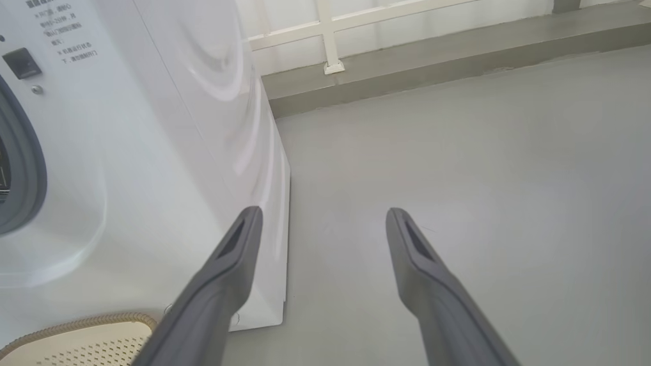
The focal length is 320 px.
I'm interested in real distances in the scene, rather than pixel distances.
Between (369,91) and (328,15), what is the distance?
0.29 metres

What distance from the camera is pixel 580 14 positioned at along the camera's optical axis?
114.0 centimetres

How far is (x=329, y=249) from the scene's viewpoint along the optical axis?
62.0cm

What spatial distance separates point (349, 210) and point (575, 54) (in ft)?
3.15

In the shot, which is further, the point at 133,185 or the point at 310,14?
the point at 310,14

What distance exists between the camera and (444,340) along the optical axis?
66 millimetres

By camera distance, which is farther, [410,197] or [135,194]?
[410,197]

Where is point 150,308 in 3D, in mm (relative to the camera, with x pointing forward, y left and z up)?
(434, 252, -181)

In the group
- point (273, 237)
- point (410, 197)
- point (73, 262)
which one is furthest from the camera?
point (410, 197)

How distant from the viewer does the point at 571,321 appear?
1.427ft

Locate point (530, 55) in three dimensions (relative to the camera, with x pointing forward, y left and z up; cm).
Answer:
(103.6, -66.0, 41.1)

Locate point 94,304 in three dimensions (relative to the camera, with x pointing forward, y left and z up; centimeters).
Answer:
(42.0, 32.6, -17.2)

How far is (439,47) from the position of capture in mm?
1140

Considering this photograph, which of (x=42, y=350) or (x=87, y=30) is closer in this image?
(x=87, y=30)

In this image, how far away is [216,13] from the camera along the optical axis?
0.45 metres

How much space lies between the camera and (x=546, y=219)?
576 mm

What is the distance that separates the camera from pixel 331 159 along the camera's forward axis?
0.86 m

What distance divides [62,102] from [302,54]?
1035 millimetres

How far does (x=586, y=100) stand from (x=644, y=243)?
49.3 cm

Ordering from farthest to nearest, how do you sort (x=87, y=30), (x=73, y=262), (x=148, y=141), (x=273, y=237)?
(x=273, y=237) → (x=73, y=262) → (x=148, y=141) → (x=87, y=30)

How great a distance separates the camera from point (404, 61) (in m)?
1.11

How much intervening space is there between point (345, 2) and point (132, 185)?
1044mm

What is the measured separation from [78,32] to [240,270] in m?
0.24
